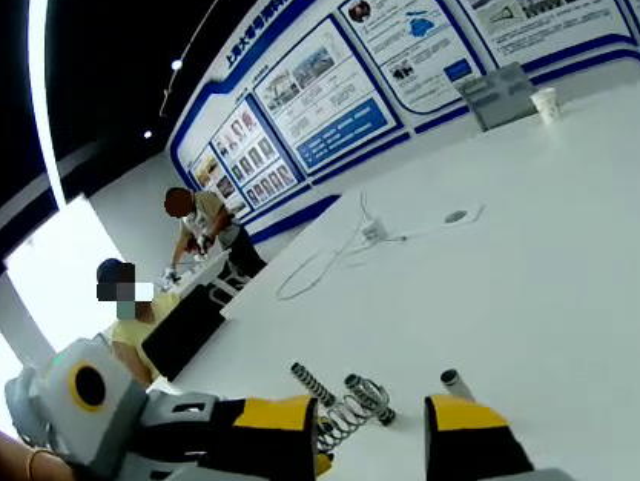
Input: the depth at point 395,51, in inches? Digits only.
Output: 76.8
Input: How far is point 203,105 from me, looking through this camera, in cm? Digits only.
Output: 351.2
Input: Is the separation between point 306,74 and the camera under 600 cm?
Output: Yes.
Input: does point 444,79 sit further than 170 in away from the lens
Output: No.
